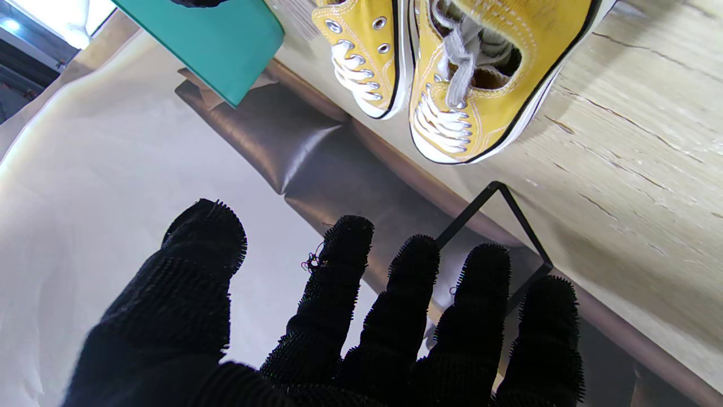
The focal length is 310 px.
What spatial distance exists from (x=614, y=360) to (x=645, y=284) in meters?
0.19

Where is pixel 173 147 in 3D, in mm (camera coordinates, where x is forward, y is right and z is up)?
(709, -414, 157)

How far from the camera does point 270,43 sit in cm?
48.4

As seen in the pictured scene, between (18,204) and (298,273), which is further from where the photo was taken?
(18,204)

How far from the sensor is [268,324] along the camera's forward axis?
0.58 meters

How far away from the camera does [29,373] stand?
65.1cm

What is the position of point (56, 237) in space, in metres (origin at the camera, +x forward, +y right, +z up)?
(0.721, -0.704, -0.051)

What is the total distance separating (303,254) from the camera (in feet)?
1.96

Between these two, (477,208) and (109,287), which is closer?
(477,208)

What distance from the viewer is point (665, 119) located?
0.468 ft

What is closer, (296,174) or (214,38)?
(214,38)

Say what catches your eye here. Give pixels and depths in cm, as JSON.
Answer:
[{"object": "teal plastic bin", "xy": [225, 40], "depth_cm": 44.1}]

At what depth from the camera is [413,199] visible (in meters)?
0.56

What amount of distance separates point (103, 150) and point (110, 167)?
5.3cm

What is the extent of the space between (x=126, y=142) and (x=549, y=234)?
88.2 centimetres

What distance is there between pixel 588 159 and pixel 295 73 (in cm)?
61.6

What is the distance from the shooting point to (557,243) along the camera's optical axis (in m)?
0.36

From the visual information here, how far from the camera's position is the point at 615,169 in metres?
0.19
